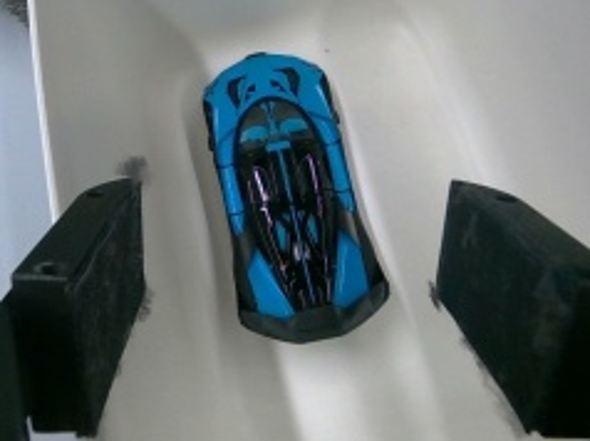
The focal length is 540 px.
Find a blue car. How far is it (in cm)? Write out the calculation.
Position in the image: (286, 196)
Opposite edges: (270, 54), (320, 338)
Span in the image = √((320 − 270)² + (338 − 54)²) = 288 px
Real span ≈ 14.7 cm
Depth = focal length × real span / span in the image = 540 × 14.7 / 288 = 27.6 cm
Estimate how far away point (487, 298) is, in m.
0.090
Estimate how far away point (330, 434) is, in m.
0.254
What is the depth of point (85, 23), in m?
0.206
